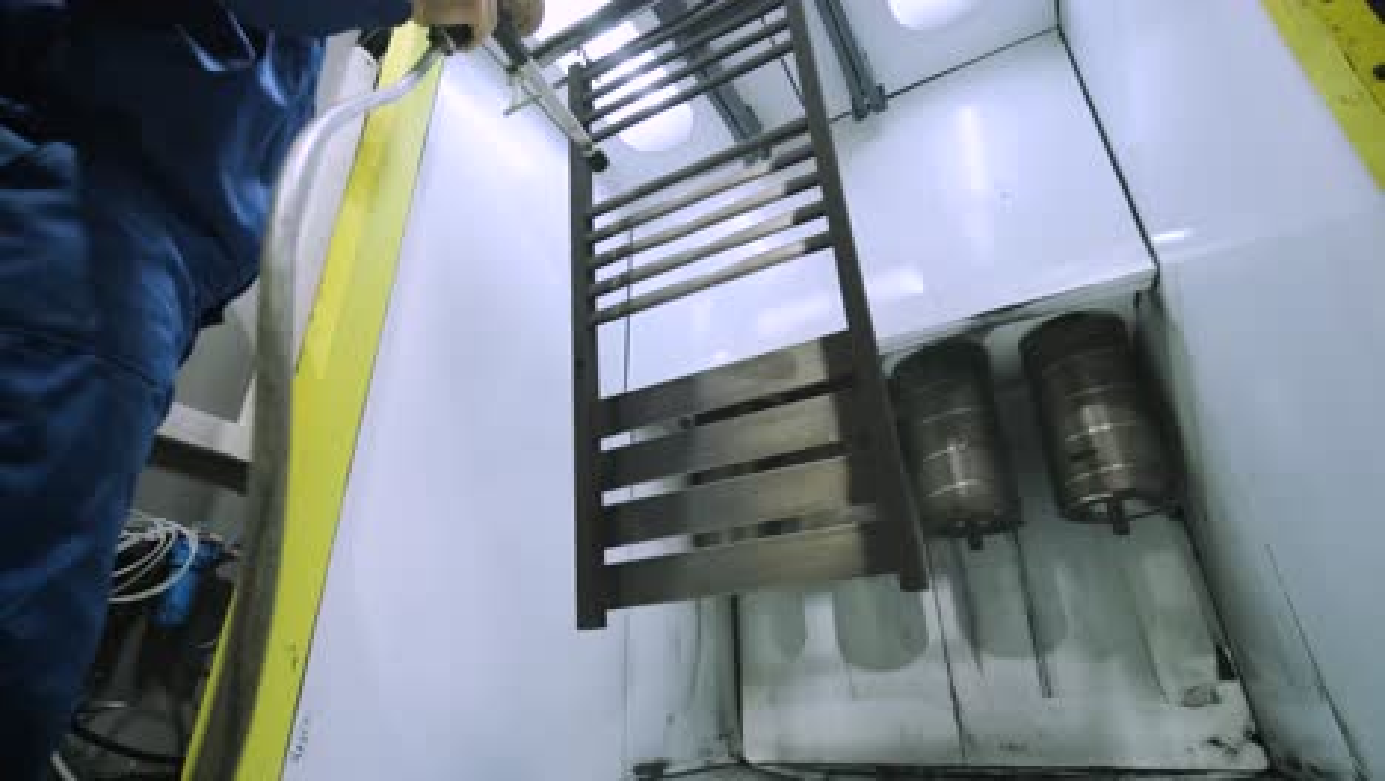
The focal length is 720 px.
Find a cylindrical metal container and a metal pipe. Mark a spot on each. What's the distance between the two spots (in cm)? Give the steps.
Cylindrical metal container: at (1096, 421), depth ≈ 145.6 cm
Metal pipe: at (717, 276), depth ≈ 128.2 cm
Offset in the image plane ≈ 81.7 cm
Depth offset = 145.6 − 128.2 = 17.4 cm
Distance = √(offset in the image plane² + depth offset²) = √(81.7² + 17.4²) = 83.5 cm
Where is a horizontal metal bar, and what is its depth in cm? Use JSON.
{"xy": [756, 566], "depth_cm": 105.7}
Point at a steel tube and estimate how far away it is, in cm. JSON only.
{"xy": [702, 167], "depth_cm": 140.1}
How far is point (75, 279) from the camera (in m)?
0.634
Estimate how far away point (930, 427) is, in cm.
161.3
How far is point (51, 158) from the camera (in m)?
0.660
